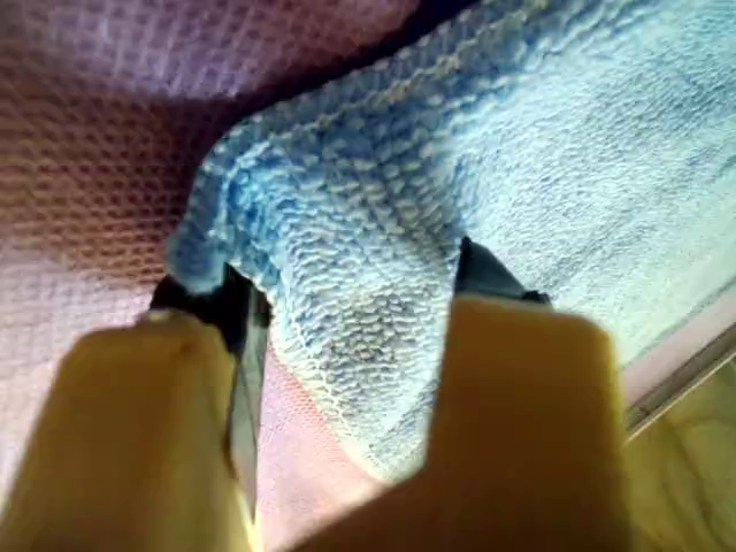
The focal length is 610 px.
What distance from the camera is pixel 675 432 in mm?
747
